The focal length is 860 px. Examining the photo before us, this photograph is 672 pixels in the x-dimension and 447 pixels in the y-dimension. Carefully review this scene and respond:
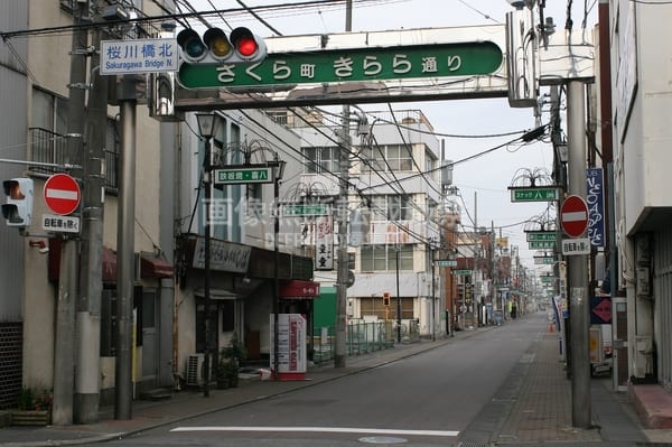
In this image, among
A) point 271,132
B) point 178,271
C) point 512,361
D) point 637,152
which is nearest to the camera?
point 637,152

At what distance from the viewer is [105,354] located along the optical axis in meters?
15.4

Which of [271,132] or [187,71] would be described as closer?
[187,71]

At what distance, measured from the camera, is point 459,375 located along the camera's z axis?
91.0 ft

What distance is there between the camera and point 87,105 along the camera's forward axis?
15391 millimetres

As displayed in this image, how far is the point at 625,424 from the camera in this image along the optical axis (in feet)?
47.6

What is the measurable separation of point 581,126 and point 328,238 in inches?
953

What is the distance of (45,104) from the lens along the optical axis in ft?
55.1

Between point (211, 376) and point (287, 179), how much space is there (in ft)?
39.8

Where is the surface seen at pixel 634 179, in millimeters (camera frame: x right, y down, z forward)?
(5174, -757, 14906)

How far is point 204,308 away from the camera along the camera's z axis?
22719 millimetres

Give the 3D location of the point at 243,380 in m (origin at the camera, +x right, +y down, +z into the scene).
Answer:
(-2.70, 4.59, 25.16)

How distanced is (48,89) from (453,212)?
58392 mm

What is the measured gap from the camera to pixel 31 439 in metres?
13.1

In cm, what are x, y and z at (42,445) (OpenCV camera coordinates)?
(-433, 327, 1266)

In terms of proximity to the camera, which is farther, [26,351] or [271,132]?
[271,132]

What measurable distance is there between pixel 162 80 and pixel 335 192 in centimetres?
4504

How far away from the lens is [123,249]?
51.0 feet

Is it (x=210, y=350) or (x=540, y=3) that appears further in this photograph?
(x=210, y=350)

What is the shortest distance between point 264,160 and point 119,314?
12511 millimetres

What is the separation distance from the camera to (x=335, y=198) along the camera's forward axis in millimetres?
32375

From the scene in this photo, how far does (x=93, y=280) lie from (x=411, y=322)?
47481 millimetres

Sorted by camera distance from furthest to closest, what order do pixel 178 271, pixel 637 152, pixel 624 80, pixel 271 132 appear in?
1. pixel 271 132
2. pixel 178 271
3. pixel 624 80
4. pixel 637 152
